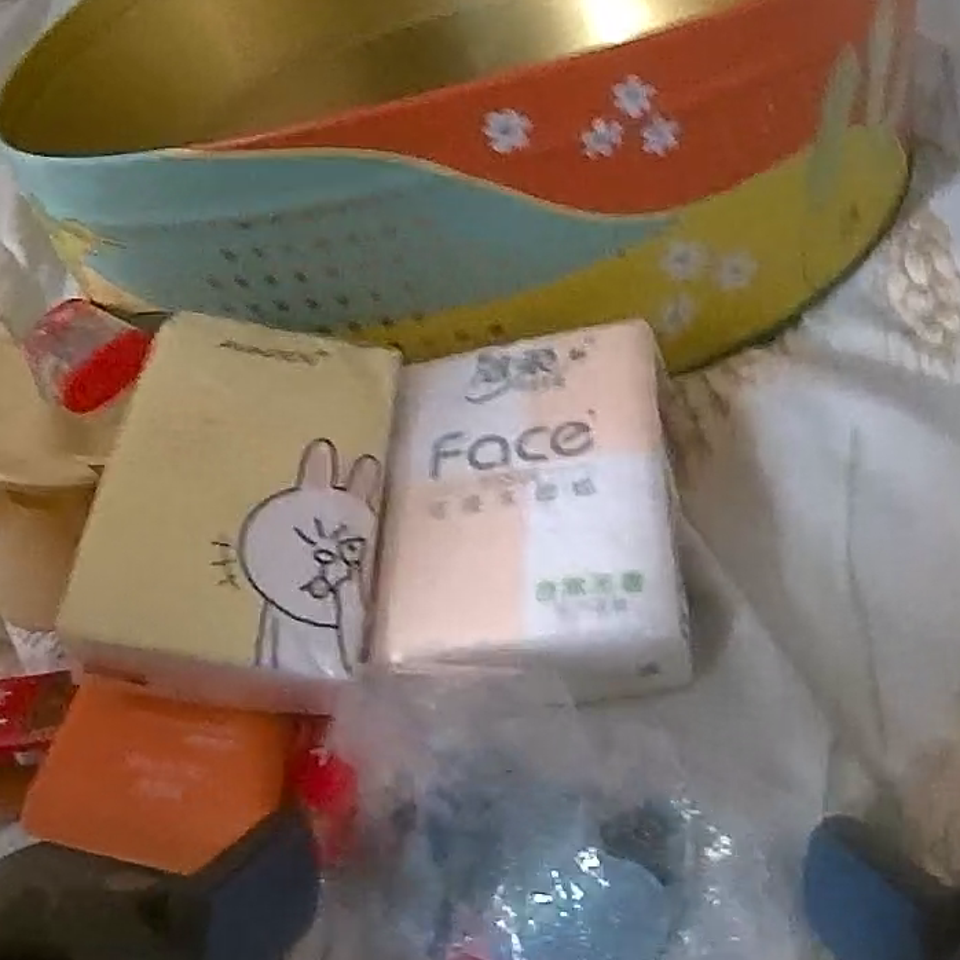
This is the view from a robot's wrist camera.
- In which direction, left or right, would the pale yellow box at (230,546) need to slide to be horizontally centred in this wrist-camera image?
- Right.
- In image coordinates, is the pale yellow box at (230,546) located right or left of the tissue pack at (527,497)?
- Left.
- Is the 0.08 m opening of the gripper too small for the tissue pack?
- No.
